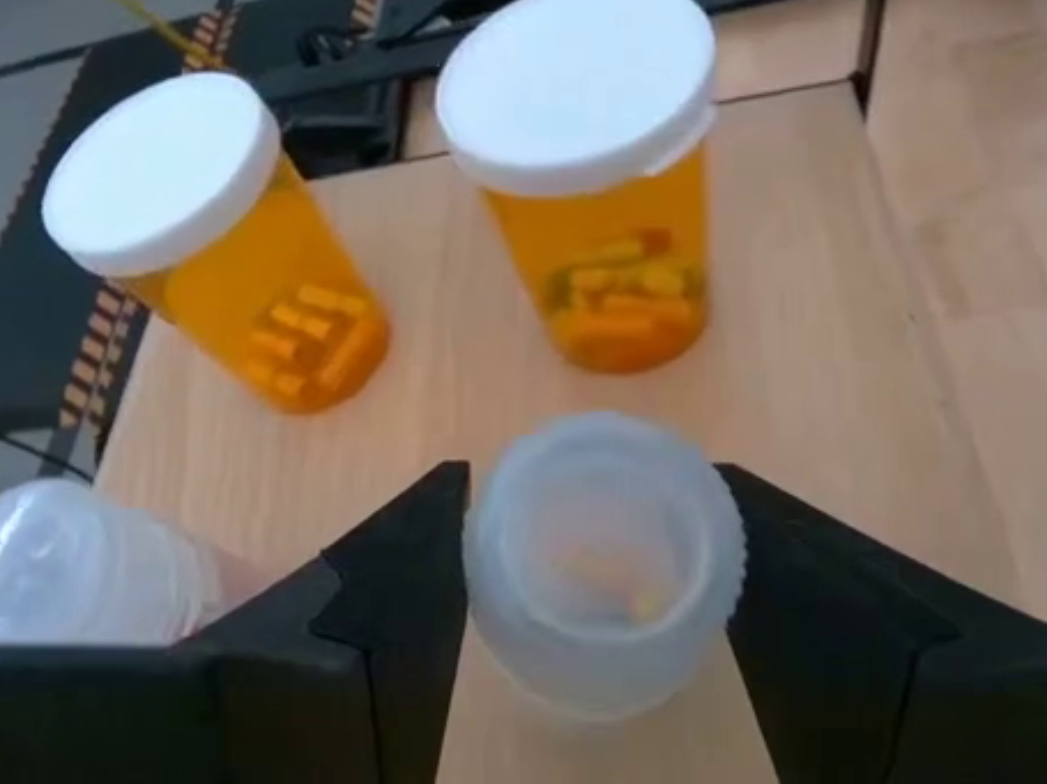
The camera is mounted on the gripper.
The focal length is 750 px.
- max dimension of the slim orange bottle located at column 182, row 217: 2.9 inches
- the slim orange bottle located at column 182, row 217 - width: 1.5 inches
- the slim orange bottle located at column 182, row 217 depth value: 5.0 inches
